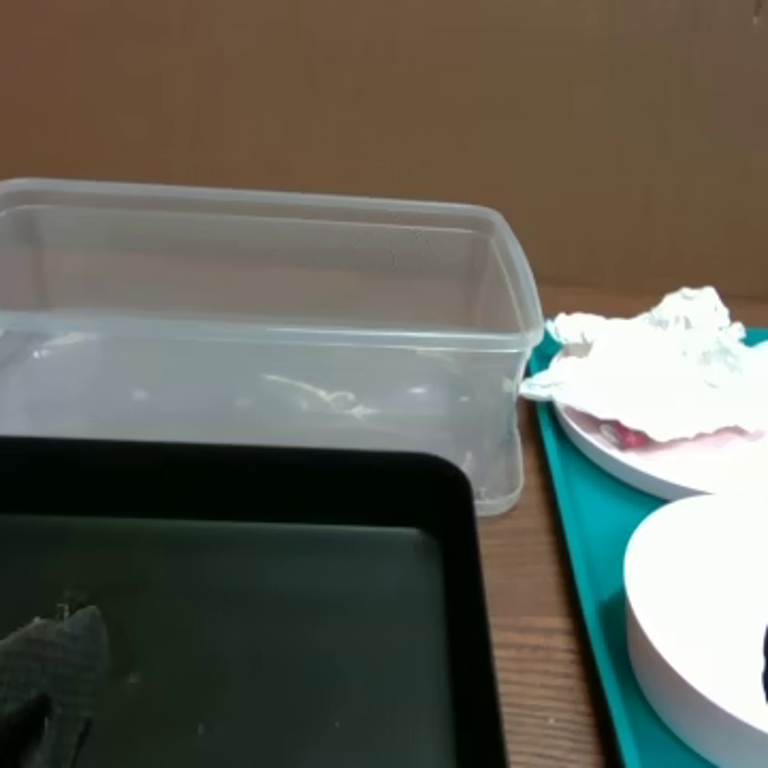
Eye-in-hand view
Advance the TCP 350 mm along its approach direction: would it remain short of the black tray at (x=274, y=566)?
Nope.
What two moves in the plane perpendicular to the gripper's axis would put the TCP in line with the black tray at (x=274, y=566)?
Left: 8 cm, down: 14 cm.
